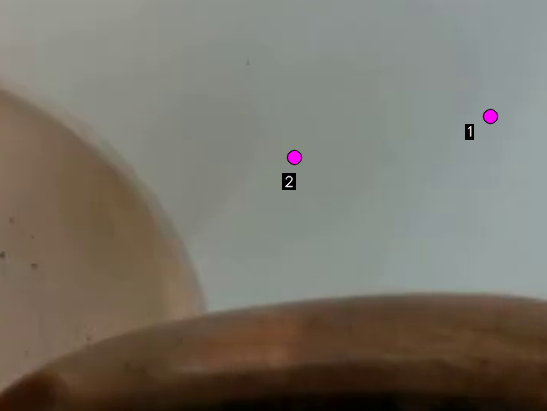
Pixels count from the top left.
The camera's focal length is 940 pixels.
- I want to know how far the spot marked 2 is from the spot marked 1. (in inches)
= 3.5
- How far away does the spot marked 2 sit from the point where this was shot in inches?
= 14.9
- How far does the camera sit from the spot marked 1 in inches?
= 15.8
